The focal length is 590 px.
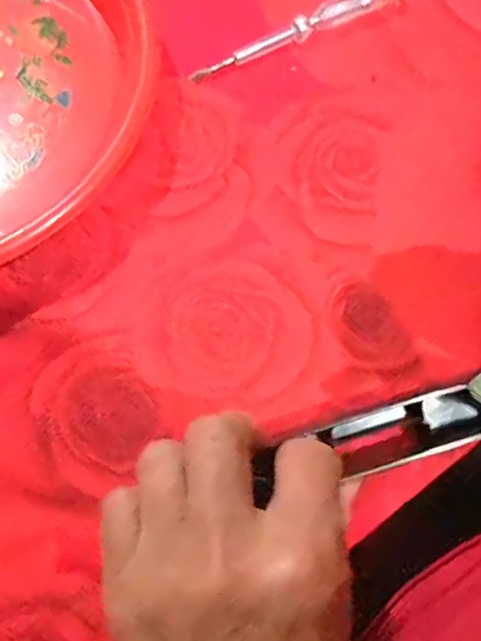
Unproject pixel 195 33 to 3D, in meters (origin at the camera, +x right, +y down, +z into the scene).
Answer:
(-0.026, -0.158, 0.353)

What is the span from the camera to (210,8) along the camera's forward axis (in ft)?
1.19

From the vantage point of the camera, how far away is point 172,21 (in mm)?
354

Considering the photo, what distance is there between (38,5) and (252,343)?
23.3 cm

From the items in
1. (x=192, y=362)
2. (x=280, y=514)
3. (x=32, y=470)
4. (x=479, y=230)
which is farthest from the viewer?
(x=479, y=230)

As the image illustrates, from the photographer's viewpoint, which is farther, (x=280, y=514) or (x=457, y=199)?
(x=457, y=199)

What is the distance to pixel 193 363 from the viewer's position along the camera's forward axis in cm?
27.1

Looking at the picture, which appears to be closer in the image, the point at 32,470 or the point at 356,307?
the point at 32,470

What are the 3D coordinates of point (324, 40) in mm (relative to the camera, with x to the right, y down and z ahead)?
(46, -155, 355)

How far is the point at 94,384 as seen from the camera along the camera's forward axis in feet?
0.87

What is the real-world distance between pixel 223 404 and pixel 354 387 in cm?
6.1

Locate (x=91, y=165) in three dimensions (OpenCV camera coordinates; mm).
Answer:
(-77, -78, 313)

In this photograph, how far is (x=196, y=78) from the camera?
340mm

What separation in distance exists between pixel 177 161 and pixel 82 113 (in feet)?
0.19

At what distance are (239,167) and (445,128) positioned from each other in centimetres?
11.5

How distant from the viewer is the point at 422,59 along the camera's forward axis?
35.5cm

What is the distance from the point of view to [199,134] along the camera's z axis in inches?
12.71

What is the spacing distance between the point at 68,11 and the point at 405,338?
261mm

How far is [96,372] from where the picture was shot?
26.7 centimetres

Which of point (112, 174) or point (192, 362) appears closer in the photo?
point (192, 362)

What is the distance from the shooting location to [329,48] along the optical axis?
0.35 m

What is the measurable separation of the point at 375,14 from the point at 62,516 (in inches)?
12.64

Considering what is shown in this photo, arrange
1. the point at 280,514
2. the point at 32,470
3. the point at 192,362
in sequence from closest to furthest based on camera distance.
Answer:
the point at 280,514 < the point at 32,470 < the point at 192,362
